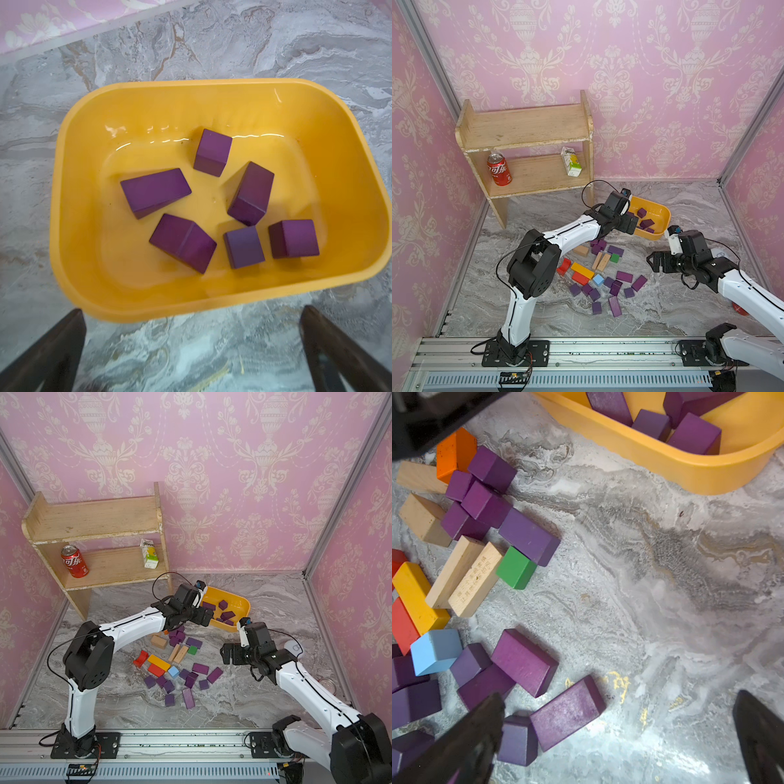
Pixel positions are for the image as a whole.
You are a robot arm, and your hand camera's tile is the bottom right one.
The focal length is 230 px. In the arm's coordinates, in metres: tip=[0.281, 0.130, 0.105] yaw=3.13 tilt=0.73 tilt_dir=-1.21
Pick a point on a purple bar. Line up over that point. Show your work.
Purple bar: pixel (568, 712)
Where the gripper would land: (653, 667)
Error right in the picture ≈ -0.067 m
Error up in the picture ≈ -0.034 m
Picture right, in the arm's axes = (cos(yaw), sin(yaw)) = (cos(3.13), sin(3.13)) = (-1.000, 0.012)
Picture up, in the arm's axes = (-sin(yaw), cos(yaw)) = (-0.012, -1.000)
Move = error right * picture right + error up * picture up = -0.067 * (-1.000, 0.012) + (-0.034) * (-0.012, -1.000) = (0.067, 0.033) m
Goal = tip + move = (0.281, 0.130) + (0.067, 0.033) = (0.348, 0.163) m
Length of the move = sqrt(0.067^2 + 0.033^2) = 0.075 m
Already lined up (within 0.02 m)? 0.075 >= 0.02, so no
